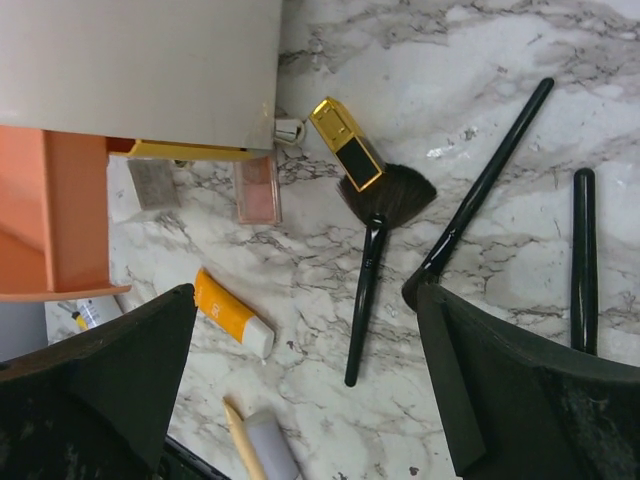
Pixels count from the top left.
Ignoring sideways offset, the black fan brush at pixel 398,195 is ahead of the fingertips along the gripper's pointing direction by one hundred thirty-one millimetres.
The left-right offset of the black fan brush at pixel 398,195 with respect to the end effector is sixty-two millimetres right.
